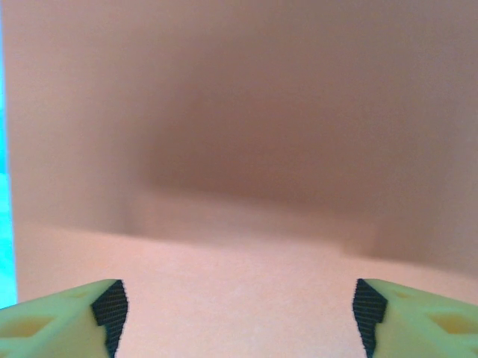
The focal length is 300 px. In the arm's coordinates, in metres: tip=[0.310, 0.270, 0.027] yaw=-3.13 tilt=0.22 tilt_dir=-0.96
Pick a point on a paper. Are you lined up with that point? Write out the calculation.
Paper: pixel (239, 187)
Where the gripper would land: (247, 261)
Error right in the picture ≈ -0.003 m
Error up in the picture ≈ 0.029 m
Picture right, in the arm's axes = (cos(yaw), sin(yaw)) = (cos(-3.13), sin(-3.13)) = (-1.000, -0.012)
Picture up, in the arm's axes = (-sin(yaw), cos(yaw)) = (0.012, -1.000)
Move = error right * picture right + error up * picture up = -0.003 * (-1.000, -0.012) + 0.029 * (0.012, -1.000) = (0.003, -0.029) m
New position = tip + move = (0.310, 0.270) + (0.003, -0.029) = (0.313, 0.241) m
Length of the move = sqrt(0.003^2 + (-0.029)^2) = 0.029 m
Lined up (within 0.02 m)? 0.029 >= 0.02, so no
